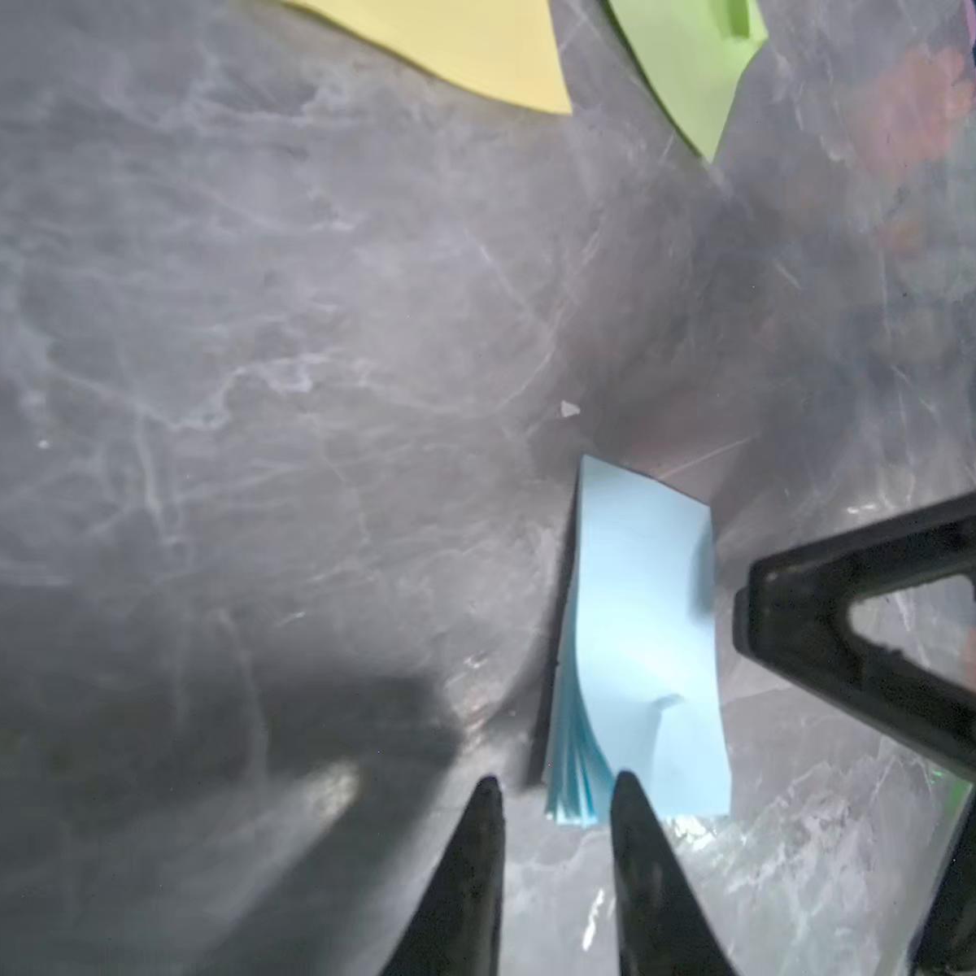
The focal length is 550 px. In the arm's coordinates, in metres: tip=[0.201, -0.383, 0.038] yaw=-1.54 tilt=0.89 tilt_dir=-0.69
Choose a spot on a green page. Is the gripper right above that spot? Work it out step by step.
Green page: at (693, 42)
Where the gripper would land: (495, 764)
Gap right in the image ≈ 0.063 m
Gap up in the image ≈ 0.194 m
Image right, in the arm's axes = (cos(yaw), sin(yaw)) = (cos(-1.54), sin(-1.54)) = (0.031, -1.000)
Image up, in the arm's axes = (-sin(yaw), cos(yaw)) = (1.000, 0.031)
Move = gap right · image right + gap up · image up = 0.063 · (0.031, -1.000) + 0.194 · (1.000, 0.031) = (0.196, -0.057) m
Target = tip + move = (0.201, -0.383) + (0.196, -0.057) = (0.397, -0.440) m
Length of the move = √(0.196² + (-0.057)²) = 0.204 m
Lined up (within 0.02 m)? 0.204 ≥ 0.02, so no
